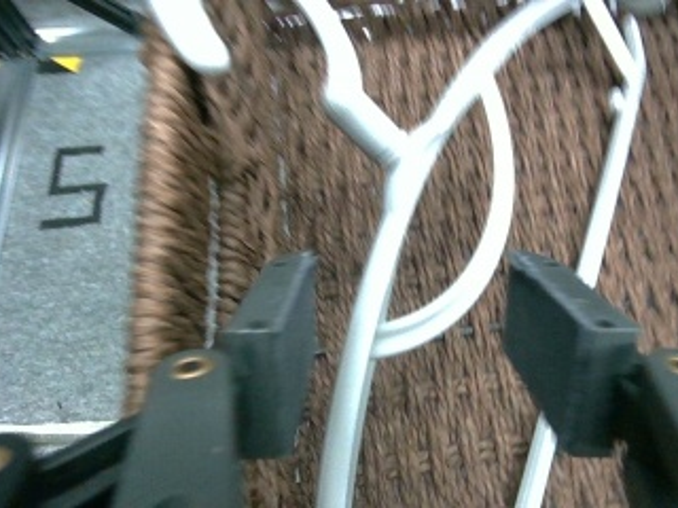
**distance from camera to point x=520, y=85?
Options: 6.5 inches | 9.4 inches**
9.4 inches

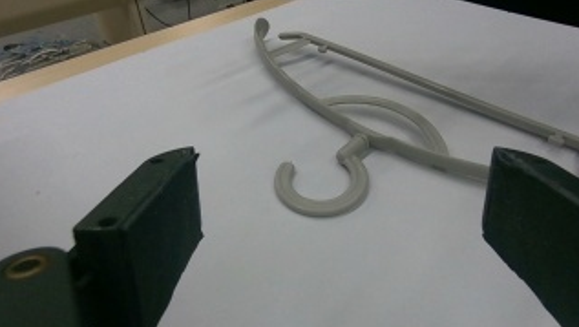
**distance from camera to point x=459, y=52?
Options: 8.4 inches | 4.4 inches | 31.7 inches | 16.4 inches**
16.4 inches

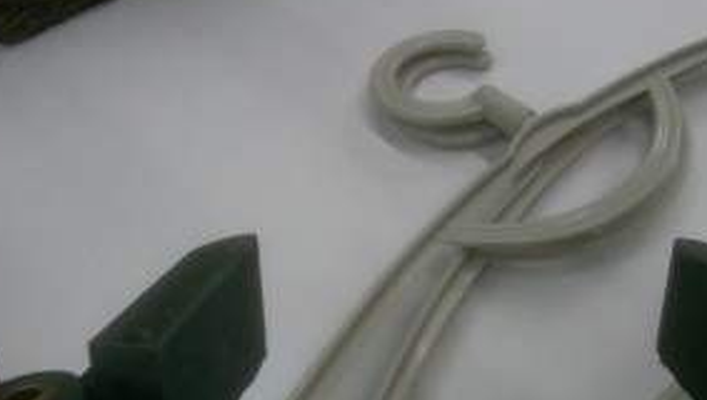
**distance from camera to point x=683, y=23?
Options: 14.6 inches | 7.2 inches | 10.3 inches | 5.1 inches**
10.3 inches

